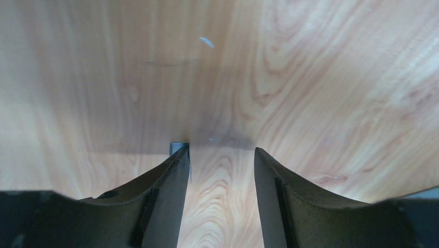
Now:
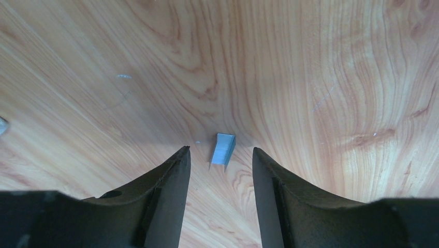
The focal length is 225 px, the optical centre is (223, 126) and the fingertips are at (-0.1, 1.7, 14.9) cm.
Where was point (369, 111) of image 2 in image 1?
[346, 159]
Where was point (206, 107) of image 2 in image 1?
[250, 109]
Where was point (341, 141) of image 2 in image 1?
[313, 177]
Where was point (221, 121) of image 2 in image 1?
[249, 127]
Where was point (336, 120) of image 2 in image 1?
[324, 159]
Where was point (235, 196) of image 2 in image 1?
[192, 206]
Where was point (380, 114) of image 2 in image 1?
[349, 163]
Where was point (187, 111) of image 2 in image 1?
[230, 105]
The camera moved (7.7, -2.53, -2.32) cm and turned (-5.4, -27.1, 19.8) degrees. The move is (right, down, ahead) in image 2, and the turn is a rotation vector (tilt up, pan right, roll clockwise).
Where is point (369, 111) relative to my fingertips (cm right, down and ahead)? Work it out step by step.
Same point in image 1: (346, 159)
Lens distortion: small
With the camera's turn undone = (346, 159) rotated by (5.4, 27.1, -19.8) degrees = (554, 56)
Disparity in x = 554 − 369 = 185 px
Pixels from centre = 554 − 223 = 331 px
Depth = (focal length × move right − pixels from centre × move ahead) / disparity = (225 × 7.7 − 331 × (-2.32)) / 185 = (1732.5 − (-767.92)) / 185 = 2500.42 / 185 = 13.5 cm
Right of the camera = (x − centre x) × depth / focal length = (369 − 223) × 13.5 / 225 = 8.8 cm
Down from the camera = (y − centre y) × depth / focal length = (111 − 126) × 13.5 / 225 = -0.9 cm
Offset = (right, down, depth) − fingertips = (8.8, -0.9, 13.5) − (-0.1, 1.7, 14.9) = (8.9, -2.6, -1.4) cm
If I closed now, would that point be between the fingertips? no
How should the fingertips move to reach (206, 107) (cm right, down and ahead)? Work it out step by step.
Same point in image 1: (250, 109)
Lens distortion: small
With the camera's turn undone = (250, 109) rotated by (5.4, 27.1, -19.8) degrees = (359, 51)
Disparity in x = 359 − 206 = 153 px
Pixels from centre = 359 − 223 = 136 px
Depth = (focal length × move right − pixels from centre × move ahead) / disparity = (225 × 7.7 − 136 × (-2.32)) / 153 = (1732.5 − (-315.52)) / 153 = 2048.02 / 153 = 13.4 cm
Right of the camera = (x − centre x) × depth / focal length = (206 − 223) × 13.4 / 225 = -1.0 cm
Down from the camera = (y − centre y) × depth / focal length = (107 − 126) × 13.4 / 225 = -1.1 cm
Offset = (right, down, depth) − fingertips = (-1.0, -1.1, 13.4) − (-0.1, 1.7, 14.9) = (-0.9, -2.8, -1.5) cm
If I closed now, would that point be between the fingertips? no
